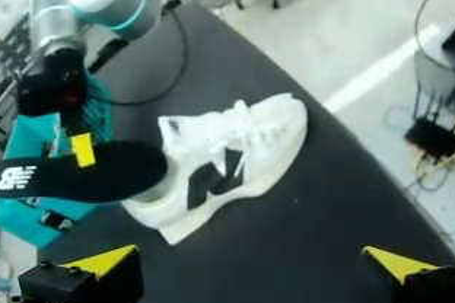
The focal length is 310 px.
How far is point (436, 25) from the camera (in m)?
1.453
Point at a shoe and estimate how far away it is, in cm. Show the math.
Position in the image: (229, 155)
Edge pixels: (123, 206), (302, 104)
Size in the image = sqrt((302 - 123)**2 + (206 - 104)**2) = 206 px
Real size ~ 28.5 cm
Distance = focal length * real size / size in the image = 310 * 28.5 / 206 = 42.9 cm
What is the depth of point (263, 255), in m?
0.369
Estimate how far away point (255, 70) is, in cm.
59.7
